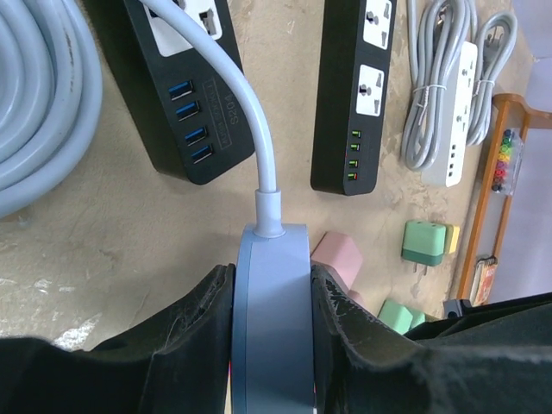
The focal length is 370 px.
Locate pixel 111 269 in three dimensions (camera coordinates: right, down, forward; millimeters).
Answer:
(-83, 32, 192)

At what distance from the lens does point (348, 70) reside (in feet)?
0.843

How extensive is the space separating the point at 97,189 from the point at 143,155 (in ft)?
0.092

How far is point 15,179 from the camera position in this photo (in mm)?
139

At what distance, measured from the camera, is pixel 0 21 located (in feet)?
0.432

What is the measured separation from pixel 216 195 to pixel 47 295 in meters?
0.101

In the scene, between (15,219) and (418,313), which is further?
(418,313)

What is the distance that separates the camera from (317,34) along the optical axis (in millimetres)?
266

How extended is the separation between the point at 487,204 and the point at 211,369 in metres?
0.605

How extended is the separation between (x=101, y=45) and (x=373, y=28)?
182mm

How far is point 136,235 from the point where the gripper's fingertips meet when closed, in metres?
0.089

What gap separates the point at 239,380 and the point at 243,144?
0.119 m

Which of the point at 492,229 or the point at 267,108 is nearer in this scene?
the point at 267,108

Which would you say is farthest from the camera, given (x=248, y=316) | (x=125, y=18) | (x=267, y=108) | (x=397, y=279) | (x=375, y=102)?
(x=397, y=279)

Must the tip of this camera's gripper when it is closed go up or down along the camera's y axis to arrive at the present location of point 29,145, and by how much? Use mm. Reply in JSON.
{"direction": "up", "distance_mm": 49}

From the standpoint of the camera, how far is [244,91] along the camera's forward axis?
0.135 metres

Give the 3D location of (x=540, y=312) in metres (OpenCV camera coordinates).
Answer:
(0.121, 0.048, 0.162)

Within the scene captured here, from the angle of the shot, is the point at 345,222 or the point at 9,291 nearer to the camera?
the point at 9,291

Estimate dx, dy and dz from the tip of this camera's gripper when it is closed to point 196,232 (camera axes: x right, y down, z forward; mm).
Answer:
(-47, -11, 76)

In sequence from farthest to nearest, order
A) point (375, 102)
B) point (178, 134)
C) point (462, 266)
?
point (462, 266) → point (375, 102) → point (178, 134)

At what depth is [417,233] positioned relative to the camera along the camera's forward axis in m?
0.419

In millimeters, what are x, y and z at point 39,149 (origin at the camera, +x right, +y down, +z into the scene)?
(-87, -21, 140)

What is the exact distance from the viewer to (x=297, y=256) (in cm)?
13.7

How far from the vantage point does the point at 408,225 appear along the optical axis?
16.82 inches

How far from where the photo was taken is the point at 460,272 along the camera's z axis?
2.012ft

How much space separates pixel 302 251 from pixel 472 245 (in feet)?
1.729

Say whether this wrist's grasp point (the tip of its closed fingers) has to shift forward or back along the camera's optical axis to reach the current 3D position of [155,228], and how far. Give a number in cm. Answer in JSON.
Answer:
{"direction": "forward", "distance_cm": 5.6}
